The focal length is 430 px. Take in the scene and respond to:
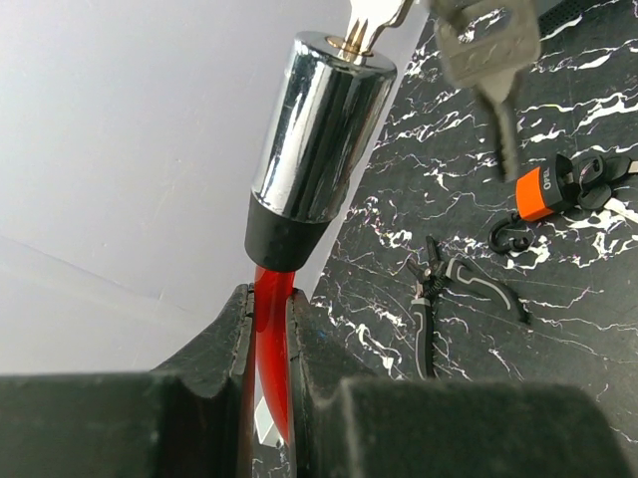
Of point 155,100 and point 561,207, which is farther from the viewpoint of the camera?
point 155,100

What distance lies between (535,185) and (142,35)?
545mm

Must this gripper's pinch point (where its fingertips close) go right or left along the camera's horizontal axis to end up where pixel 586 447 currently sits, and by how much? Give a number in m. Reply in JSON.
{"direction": "right", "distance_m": 0.036}

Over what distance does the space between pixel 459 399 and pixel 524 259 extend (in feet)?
1.276

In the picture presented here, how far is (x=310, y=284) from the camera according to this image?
0.720 meters

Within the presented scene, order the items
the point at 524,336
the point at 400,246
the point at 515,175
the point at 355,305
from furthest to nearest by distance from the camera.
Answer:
the point at 355,305 > the point at 400,246 > the point at 515,175 > the point at 524,336

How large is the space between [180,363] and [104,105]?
24.39 inches

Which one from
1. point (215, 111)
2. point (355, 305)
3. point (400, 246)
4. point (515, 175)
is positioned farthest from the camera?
point (215, 111)

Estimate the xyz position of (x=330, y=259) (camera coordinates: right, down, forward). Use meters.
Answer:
(0.017, 0.034, 0.712)

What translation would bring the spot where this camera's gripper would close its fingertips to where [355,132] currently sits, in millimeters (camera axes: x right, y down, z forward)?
(25, -43, -50)

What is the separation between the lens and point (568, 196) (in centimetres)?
35.7

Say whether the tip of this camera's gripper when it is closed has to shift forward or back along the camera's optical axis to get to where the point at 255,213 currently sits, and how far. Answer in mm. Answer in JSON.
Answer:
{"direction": "back", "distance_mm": 34}

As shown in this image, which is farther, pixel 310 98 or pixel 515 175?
pixel 515 175

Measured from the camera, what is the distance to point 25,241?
567 millimetres

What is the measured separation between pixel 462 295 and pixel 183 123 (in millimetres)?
454

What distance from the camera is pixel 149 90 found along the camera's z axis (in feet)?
1.992

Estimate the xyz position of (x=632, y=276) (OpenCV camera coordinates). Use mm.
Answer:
(209, 25, 306)

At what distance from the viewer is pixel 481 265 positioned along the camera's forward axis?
425 mm

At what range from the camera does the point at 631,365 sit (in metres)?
0.285

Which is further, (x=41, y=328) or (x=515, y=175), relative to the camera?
(x=41, y=328)

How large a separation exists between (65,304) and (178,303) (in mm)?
163

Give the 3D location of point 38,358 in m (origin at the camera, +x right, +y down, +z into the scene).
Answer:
(-0.408, 0.174, 0.586)

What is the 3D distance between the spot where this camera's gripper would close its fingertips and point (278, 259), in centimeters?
3.2

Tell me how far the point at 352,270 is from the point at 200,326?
254mm

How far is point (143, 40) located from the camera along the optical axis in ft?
1.959

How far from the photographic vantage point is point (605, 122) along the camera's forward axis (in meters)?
0.371

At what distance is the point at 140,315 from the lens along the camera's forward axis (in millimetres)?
632
